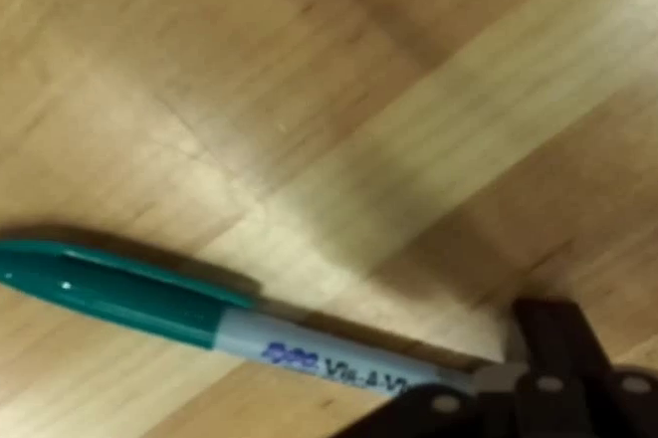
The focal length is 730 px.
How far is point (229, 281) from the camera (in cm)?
16.2
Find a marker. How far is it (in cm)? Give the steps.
Pixel: (115, 289)
Endpoints: (212, 349), (229, 289)
Apparent size = √((229 - 212)² + (349 - 289)²) = 62 px
True size ≈ 1.3 cm
Distance from the camera = focal length · true size / apparent size = 730 · 1.3 / 62 = 15.3 cm
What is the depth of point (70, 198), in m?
0.155
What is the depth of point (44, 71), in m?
0.145
